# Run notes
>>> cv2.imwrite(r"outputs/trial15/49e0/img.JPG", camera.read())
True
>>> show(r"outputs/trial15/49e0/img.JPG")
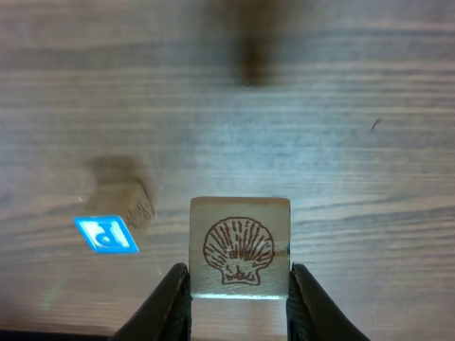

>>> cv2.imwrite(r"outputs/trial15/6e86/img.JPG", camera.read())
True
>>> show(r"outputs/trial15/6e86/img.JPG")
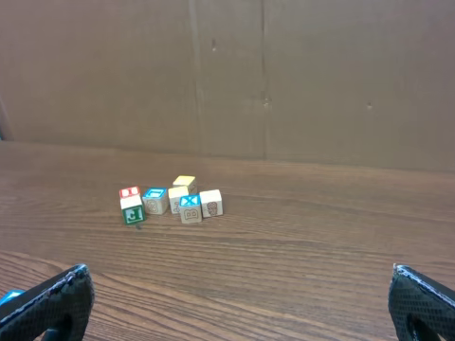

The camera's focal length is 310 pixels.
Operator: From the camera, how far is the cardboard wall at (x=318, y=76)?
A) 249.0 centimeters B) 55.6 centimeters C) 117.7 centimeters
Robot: B)
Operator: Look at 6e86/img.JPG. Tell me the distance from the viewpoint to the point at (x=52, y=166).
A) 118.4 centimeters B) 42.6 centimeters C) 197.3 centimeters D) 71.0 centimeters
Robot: D)
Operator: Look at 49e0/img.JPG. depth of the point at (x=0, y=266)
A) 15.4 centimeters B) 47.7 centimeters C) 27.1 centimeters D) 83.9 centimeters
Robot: C)
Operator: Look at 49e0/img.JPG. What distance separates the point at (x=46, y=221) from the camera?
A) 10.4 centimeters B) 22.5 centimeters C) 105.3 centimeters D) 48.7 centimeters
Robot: B)
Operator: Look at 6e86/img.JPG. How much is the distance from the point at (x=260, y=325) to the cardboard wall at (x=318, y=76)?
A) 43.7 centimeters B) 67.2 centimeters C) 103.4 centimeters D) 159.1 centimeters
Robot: A)
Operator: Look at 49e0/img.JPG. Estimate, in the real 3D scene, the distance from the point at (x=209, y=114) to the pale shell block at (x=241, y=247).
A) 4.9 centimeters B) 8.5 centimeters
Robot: B)
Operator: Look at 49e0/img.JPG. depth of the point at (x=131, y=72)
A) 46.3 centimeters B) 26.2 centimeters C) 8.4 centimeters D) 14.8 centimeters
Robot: D)
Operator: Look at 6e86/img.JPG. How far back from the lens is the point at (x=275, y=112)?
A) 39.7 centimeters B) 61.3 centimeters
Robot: B)
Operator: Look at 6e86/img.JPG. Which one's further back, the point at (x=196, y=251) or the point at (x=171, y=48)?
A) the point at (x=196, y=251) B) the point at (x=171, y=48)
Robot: B)
